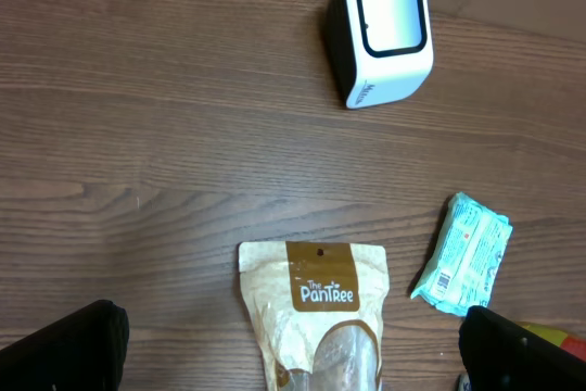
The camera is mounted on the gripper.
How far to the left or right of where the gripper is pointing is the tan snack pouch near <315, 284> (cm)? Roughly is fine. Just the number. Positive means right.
2
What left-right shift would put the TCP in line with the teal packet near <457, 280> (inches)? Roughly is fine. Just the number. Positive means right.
7
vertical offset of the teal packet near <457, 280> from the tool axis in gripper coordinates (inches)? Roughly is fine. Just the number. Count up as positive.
-6
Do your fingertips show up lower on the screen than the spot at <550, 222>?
Yes.
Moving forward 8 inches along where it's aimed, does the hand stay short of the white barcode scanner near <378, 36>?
Yes.
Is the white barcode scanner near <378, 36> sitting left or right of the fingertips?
right
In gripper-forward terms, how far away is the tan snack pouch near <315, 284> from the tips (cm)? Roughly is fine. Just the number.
18
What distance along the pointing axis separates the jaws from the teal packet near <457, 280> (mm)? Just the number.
215
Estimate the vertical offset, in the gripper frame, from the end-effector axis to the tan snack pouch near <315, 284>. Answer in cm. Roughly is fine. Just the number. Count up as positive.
-14
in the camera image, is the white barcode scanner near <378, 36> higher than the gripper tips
Yes.
